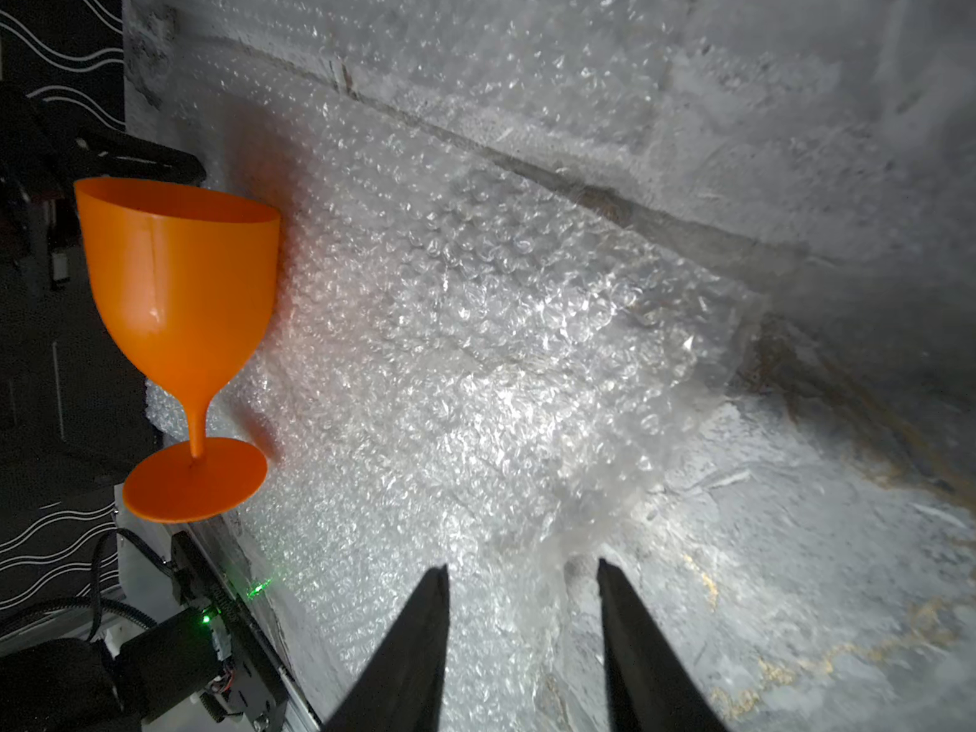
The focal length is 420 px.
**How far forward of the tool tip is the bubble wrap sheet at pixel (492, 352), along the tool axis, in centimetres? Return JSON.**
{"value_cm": 9.0}

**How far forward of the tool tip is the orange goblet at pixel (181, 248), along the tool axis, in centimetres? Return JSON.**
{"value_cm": 13.2}

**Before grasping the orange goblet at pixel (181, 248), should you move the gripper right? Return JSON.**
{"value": false}

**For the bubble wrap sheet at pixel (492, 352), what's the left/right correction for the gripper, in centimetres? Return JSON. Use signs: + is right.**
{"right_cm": -1.6}

